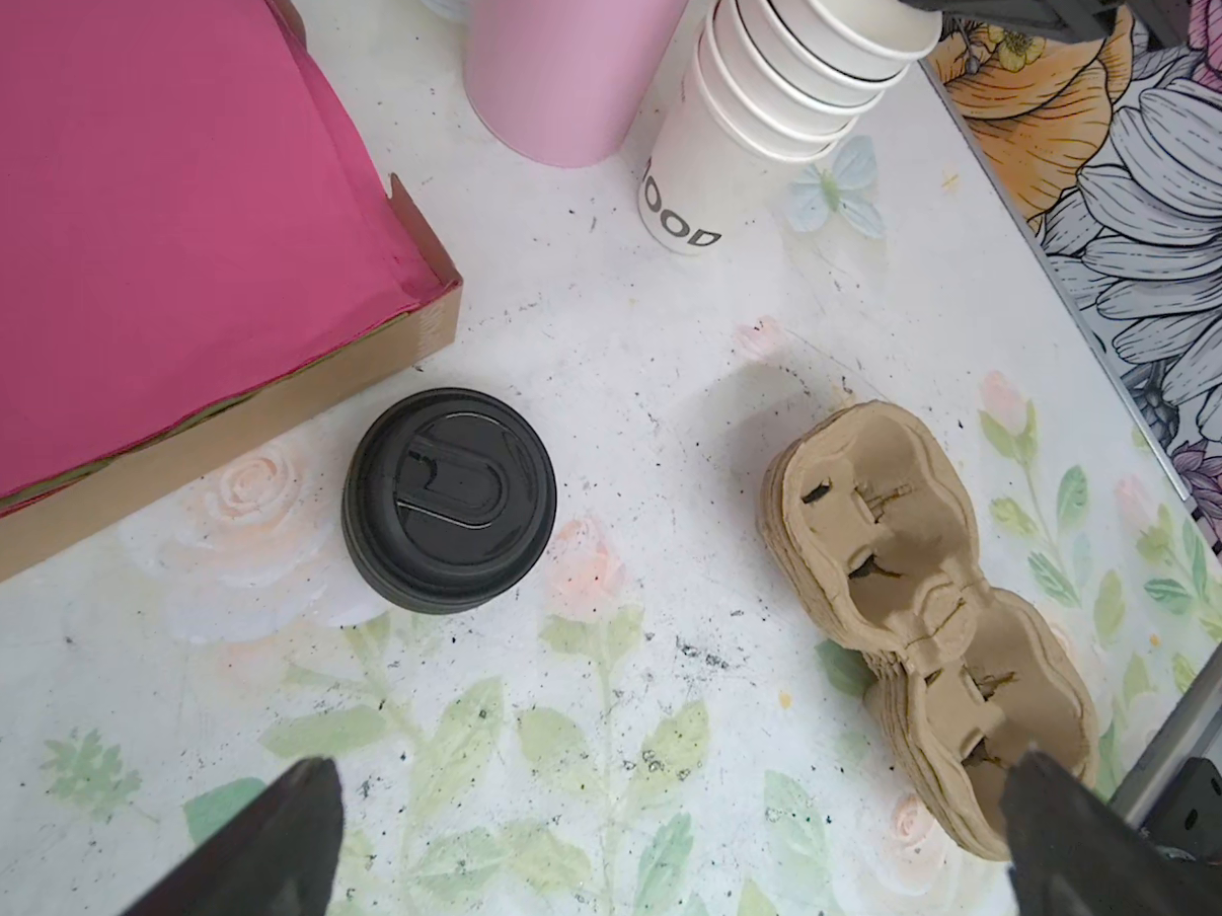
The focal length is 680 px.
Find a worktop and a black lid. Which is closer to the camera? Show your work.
Worktop: at (675, 330), depth: about 41.1 cm
Black lid: at (450, 499), depth: about 29.2 cm
Comparison: 29.2 < 41.1
Closer: black lid
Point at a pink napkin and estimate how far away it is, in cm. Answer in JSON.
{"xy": [12, 215], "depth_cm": 26.2}
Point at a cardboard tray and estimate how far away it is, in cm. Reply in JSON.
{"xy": [179, 466], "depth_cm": 27.2}
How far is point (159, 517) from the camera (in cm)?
28.6
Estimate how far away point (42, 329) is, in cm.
25.4
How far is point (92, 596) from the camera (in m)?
0.270
